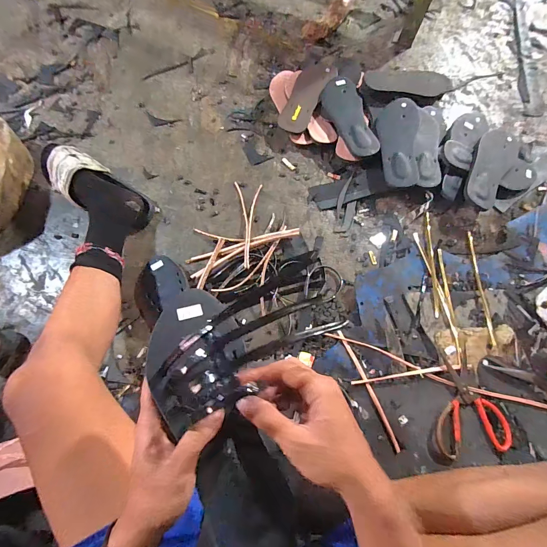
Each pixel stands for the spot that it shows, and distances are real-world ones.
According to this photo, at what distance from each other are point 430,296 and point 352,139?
411mm

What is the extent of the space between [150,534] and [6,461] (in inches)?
16.11

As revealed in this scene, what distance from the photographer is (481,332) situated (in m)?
0.64

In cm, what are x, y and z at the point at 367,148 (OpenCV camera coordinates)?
(22.4, -29.8, 75.9)

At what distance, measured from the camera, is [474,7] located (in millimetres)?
994

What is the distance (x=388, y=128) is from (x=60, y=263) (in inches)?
31.68

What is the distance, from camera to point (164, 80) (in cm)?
85.0

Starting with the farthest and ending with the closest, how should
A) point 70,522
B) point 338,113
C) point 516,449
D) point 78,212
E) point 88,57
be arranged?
1. point 88,57
2. point 338,113
3. point 78,212
4. point 516,449
5. point 70,522

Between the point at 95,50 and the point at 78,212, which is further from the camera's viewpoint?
the point at 95,50

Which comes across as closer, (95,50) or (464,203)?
(464,203)

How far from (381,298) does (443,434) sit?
0.26 metres

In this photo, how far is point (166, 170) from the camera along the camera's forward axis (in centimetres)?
75.1

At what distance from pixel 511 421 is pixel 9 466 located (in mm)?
858

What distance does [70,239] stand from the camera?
693 millimetres

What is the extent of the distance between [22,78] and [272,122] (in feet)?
2.24

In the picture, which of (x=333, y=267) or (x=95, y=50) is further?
(x=95, y=50)

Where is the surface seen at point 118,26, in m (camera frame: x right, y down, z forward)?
(-0.436, -0.697, 0.899)

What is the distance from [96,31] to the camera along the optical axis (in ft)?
2.92

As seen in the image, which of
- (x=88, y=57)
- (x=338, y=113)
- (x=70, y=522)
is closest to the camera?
(x=70, y=522)

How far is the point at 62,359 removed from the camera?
1.405 ft

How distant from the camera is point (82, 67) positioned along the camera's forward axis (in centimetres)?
86.3

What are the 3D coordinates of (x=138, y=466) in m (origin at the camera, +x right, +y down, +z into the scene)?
(-0.111, 0.159, 0.263)

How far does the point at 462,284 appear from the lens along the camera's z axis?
683 millimetres
